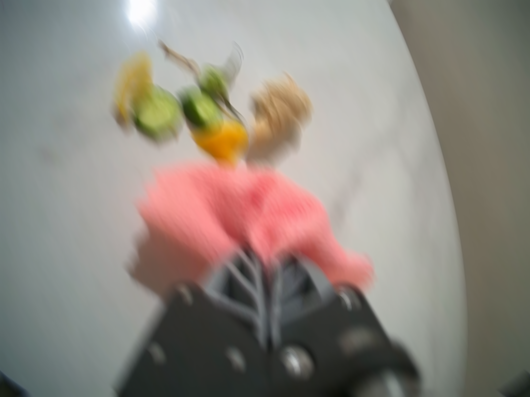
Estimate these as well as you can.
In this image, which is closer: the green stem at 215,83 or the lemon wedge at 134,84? lemon wedge
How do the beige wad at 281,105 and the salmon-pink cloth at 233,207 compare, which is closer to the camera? salmon-pink cloth
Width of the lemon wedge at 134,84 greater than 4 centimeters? nope
